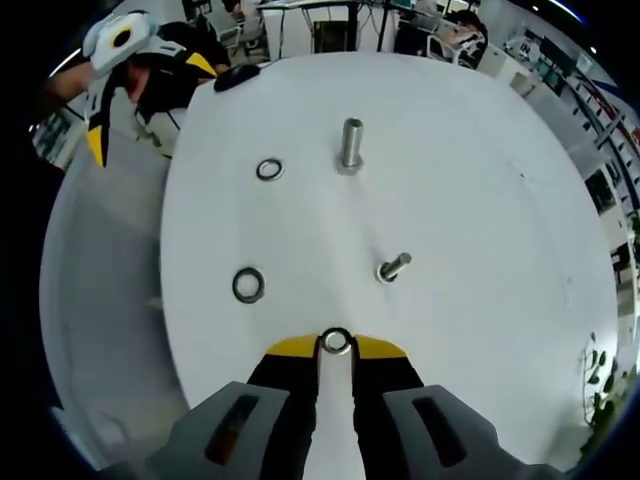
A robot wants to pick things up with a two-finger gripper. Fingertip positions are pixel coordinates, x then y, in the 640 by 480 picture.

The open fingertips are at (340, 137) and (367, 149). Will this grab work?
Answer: Yes

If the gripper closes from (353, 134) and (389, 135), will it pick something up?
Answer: No

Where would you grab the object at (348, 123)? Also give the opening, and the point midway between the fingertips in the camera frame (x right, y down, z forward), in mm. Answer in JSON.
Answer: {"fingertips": [[327, 146], [373, 146]], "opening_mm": 49, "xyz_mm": [25, -103, 205]}

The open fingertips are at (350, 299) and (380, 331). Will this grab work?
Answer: No

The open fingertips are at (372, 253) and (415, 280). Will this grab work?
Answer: Yes

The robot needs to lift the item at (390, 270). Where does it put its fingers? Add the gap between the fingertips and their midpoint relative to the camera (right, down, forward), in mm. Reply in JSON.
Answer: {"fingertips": [[370, 251], [416, 283]], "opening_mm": 48, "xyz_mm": [55, 19, 169]}

